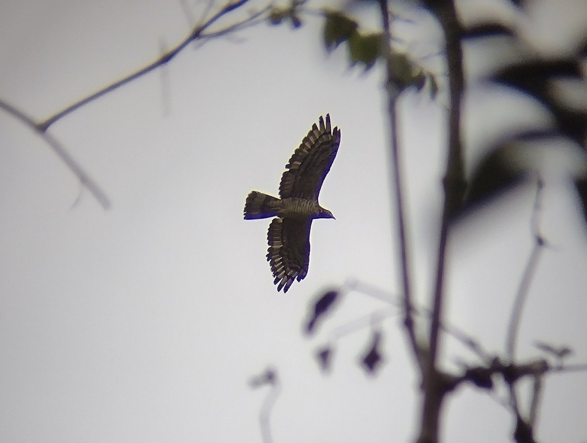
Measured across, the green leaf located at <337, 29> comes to 0.04 m.
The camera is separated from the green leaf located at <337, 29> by 1.35 m.
